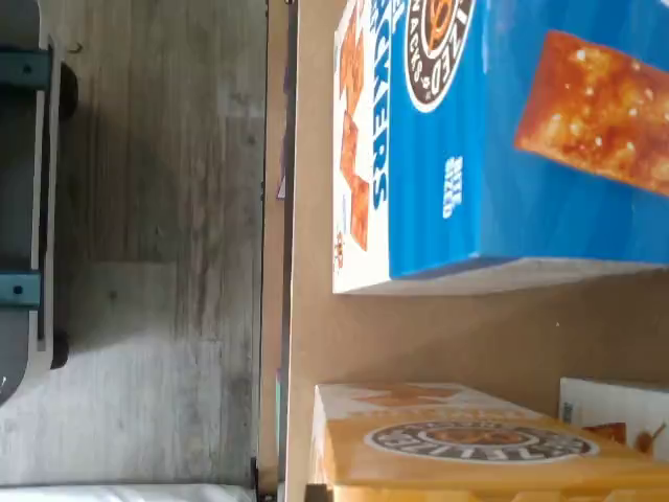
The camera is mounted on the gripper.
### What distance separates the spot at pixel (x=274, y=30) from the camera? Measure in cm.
Around 100.6 centimetres

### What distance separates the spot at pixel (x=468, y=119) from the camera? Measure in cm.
Around 13.3 centimetres

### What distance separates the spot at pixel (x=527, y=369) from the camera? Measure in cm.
Around 33.9 centimetres

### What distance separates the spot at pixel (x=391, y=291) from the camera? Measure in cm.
Around 28.0 centimetres

